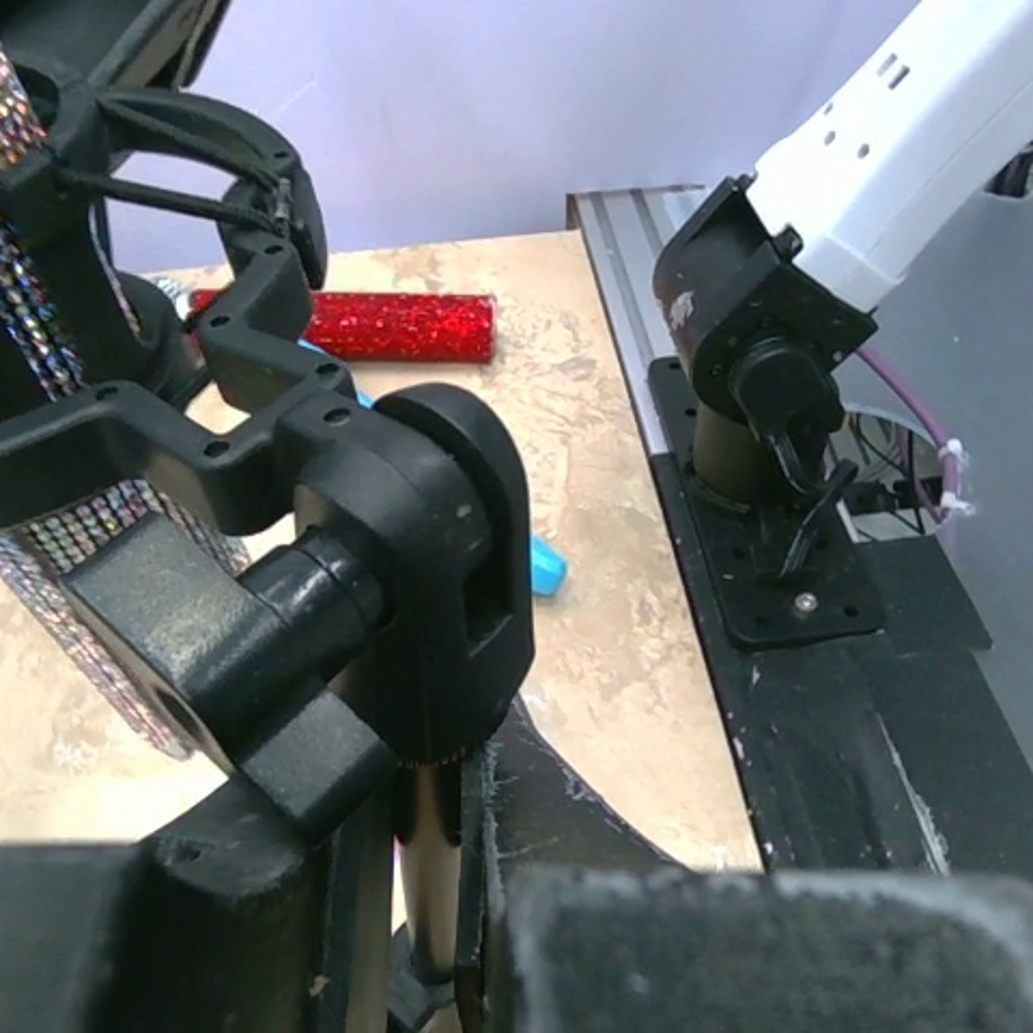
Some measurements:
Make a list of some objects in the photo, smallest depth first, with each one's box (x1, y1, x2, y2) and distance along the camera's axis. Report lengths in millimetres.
1. blue plastic object: [301, 340, 568, 596], 431 mm
2. red glitter cylinder: [192, 291, 495, 364], 551 mm

